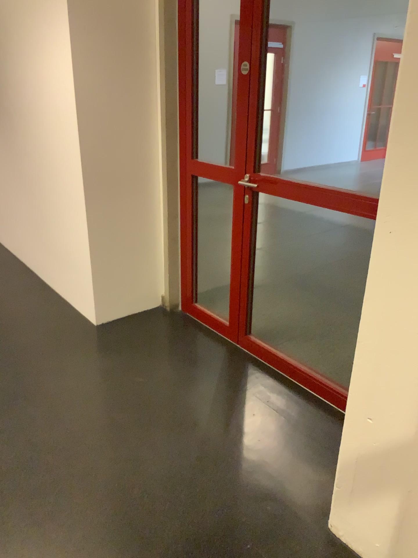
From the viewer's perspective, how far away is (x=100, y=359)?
2.78 meters

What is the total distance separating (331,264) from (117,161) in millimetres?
2246

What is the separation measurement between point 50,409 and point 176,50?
210 centimetres

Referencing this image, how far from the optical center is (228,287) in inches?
115

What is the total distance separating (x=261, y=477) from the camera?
195 centimetres

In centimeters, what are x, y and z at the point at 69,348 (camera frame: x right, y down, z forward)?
(-86, 47, 289)

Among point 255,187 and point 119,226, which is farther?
point 119,226

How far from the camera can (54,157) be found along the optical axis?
10.3 feet

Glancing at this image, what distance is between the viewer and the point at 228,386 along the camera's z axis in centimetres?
255

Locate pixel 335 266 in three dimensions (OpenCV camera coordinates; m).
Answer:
(1.15, -0.06, 4.20)

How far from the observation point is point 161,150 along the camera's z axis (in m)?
3.04

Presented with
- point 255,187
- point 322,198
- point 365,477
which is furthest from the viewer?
point 255,187

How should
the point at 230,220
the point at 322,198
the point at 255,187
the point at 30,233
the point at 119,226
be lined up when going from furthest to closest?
the point at 30,233 > the point at 119,226 > the point at 230,220 > the point at 255,187 > the point at 322,198

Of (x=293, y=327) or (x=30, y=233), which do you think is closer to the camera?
(x=293, y=327)

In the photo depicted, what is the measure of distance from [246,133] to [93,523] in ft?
6.34

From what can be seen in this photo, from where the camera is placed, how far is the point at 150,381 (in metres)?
2.58

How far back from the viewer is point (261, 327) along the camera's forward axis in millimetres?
3186

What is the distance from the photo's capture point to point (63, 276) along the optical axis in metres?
3.59

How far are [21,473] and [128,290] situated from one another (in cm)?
151

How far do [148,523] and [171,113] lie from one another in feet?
7.34

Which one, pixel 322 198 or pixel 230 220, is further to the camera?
pixel 230 220

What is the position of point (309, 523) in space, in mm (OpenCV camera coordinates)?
(380, 941, 1753)

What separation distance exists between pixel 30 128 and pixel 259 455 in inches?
103
